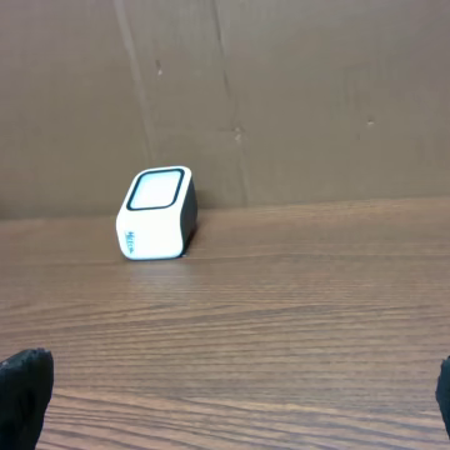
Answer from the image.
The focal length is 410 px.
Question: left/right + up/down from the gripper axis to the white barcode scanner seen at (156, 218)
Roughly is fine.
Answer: left: 117mm, down: 137mm

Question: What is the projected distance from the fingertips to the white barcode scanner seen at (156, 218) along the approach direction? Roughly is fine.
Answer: 400mm

